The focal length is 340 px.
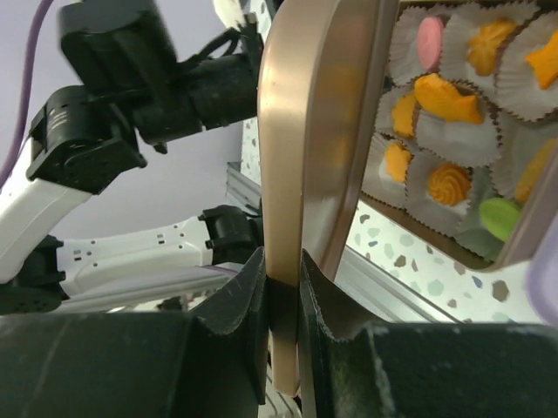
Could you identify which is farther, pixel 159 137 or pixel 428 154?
pixel 428 154

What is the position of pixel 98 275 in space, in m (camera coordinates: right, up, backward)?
(-0.246, -0.080, -0.446)

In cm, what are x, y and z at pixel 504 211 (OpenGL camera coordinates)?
(16.8, 0.2, -26.1)

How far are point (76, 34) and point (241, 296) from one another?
22.2cm

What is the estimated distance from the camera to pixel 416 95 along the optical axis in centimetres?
31.6

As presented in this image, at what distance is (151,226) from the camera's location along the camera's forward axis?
2.564ft

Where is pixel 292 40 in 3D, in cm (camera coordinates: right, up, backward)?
(0.2, 4.1, -8.1)

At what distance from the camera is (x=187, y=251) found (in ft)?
1.587

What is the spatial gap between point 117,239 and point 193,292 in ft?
1.376

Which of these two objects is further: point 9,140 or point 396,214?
point 9,140

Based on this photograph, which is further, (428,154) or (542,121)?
(428,154)

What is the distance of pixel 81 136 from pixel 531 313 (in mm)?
383

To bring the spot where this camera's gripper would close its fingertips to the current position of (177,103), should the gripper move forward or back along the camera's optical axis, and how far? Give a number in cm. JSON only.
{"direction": "forward", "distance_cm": 12.9}

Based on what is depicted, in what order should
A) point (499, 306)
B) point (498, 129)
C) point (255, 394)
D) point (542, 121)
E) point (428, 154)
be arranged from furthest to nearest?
point (428, 154) → point (499, 306) → point (498, 129) → point (542, 121) → point (255, 394)

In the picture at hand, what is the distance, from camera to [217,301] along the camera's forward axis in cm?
8.7

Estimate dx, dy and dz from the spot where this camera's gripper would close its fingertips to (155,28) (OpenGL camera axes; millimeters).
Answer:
(-86, 144, -80)

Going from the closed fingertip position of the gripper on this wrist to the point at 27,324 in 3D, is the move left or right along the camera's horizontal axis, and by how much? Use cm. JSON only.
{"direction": "left", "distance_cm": 2.4}

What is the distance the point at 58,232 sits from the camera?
684mm

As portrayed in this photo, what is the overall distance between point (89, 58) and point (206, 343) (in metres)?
0.257

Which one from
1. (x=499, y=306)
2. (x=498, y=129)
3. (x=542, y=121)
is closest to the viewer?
(x=542, y=121)

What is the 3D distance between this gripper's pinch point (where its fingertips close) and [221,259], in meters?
0.382

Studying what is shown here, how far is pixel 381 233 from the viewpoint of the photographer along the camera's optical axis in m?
0.411

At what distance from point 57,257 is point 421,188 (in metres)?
0.444

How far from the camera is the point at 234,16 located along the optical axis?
284mm

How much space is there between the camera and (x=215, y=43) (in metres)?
0.278

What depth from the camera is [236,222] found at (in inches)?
20.59

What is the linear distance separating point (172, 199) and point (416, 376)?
800 mm
